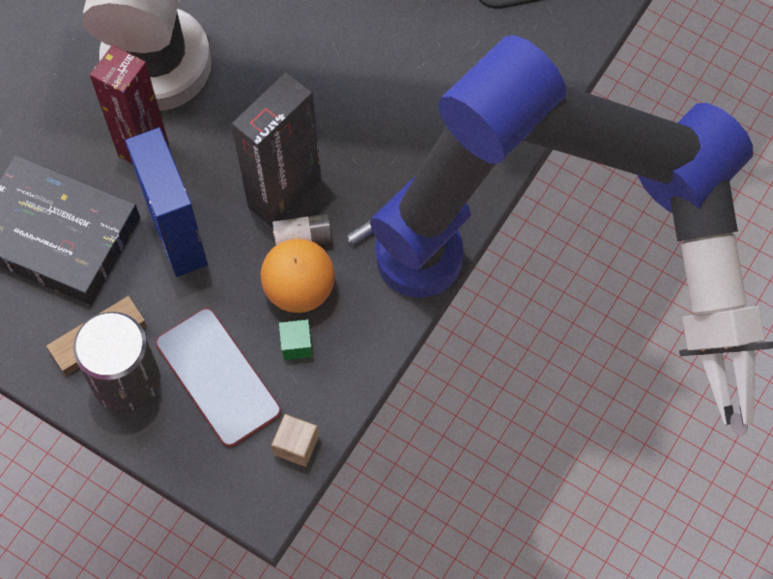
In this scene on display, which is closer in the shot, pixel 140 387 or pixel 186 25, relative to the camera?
pixel 140 387

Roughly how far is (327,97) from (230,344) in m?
0.324

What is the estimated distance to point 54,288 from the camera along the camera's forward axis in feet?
5.675

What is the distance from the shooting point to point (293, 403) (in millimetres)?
1683

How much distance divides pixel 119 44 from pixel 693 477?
119.7 centimetres

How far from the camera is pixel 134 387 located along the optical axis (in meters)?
1.624

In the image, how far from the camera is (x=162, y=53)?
5.780 feet

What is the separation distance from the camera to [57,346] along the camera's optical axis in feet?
5.548

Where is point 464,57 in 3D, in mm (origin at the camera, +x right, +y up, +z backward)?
(91, 272, -1848)

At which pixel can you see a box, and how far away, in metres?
(61, 229), 1.726 metres

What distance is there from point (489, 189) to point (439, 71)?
0.163 meters

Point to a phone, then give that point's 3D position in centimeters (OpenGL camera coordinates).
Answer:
(218,377), at (-17.9, -9.4, -168.7)

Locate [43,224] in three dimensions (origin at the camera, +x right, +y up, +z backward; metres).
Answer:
(-0.375, 0.071, -1.728)

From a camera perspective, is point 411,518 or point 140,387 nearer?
point 140,387

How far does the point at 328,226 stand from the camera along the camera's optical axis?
5.672 feet

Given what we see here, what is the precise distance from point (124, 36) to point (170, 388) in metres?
0.381

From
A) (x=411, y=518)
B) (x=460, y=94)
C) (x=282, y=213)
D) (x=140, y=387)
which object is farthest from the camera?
(x=411, y=518)

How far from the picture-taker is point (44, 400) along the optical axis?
5.534ft

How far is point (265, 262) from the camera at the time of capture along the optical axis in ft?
5.533
